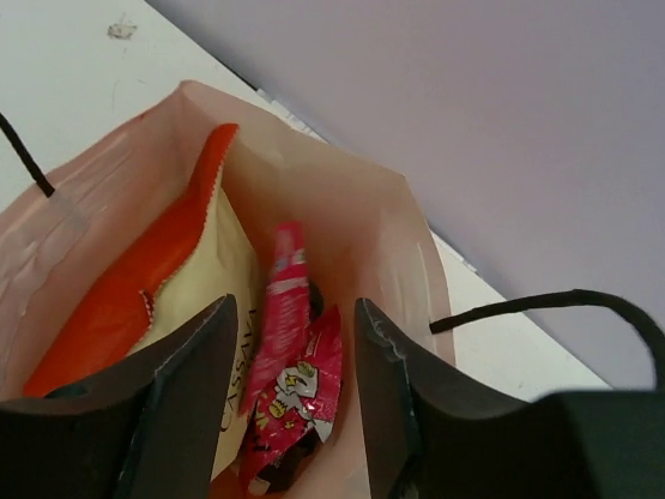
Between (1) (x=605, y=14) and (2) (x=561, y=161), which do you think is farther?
(2) (x=561, y=161)

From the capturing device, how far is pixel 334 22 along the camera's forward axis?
412mm

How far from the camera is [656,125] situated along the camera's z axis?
30.9cm

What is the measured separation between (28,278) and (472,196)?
0.38 m

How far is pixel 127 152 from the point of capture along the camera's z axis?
8.30 inches

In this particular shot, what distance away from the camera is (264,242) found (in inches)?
10.60

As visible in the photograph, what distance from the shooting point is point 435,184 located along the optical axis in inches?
18.90

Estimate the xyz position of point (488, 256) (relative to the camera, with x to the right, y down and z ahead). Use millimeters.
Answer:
(165, 7, 505)

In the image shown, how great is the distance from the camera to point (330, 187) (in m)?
0.24

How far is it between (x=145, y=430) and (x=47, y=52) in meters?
0.56

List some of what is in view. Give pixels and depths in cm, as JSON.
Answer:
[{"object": "cream-and-orange chip bag", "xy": [188, 281], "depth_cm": 20.3}]

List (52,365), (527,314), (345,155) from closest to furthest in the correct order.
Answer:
1. (52,365)
2. (345,155)
3. (527,314)

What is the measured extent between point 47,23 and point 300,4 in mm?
296

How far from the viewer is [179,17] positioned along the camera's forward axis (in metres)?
0.54

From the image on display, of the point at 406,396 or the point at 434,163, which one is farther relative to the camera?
the point at 434,163

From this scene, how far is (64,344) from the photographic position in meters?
0.19

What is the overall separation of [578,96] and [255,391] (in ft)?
0.94

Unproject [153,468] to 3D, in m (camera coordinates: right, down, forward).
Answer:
(-0.028, 0.035, 0.073)
